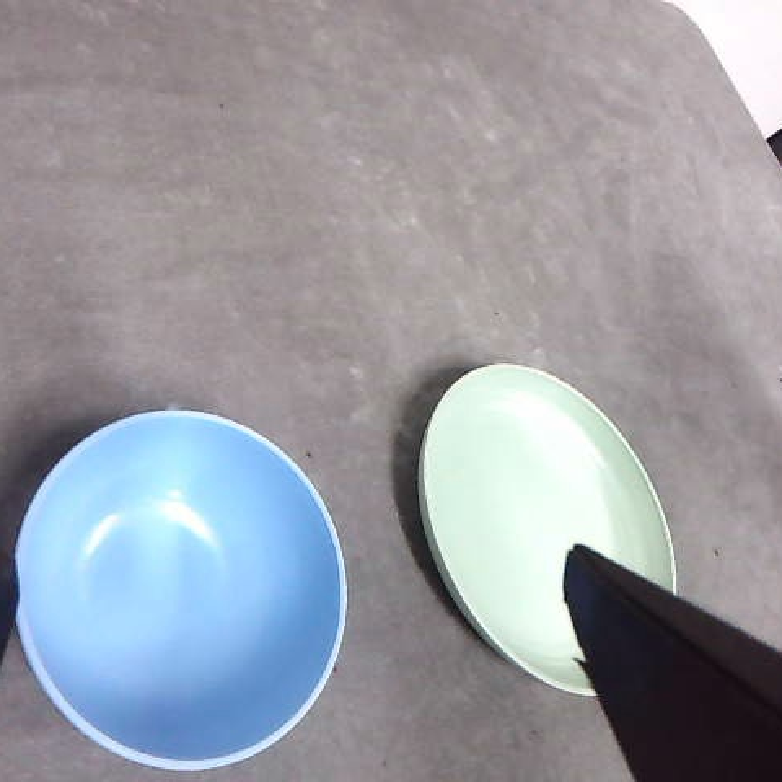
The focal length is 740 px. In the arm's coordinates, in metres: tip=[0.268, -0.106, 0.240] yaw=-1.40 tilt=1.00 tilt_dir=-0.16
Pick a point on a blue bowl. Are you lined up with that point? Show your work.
Blue bowl: at (181, 610)
Spot straight below the gripper: (75, 719)
Offset right in the picture ≈ 0.048 m
Offset up in the picture ≈ 0.054 m
Picture right, in the arm's axes = (cos(yaw), sin(yaw)) = (cos(-1.40), sin(-1.40)) = (0.170, -0.985)
Picture up, in the arm's axes = (-sin(yaw), cos(yaw)) = (0.985, 0.170)
Move = offset right × picture right + offset up × picture up = 0.048 × (0.170, -0.985) + 0.054 × (0.985, 0.170) = (0.061, -0.038) m
Target = tip + move = (0.268, -0.106) + (0.061, -0.038) = (0.329, -0.144) m
Distance to move = √(0.061² + (-0.038)²) = 0.072 m
Lined up (within 0.02 m)? 0.072 ≥ 0.02, so no
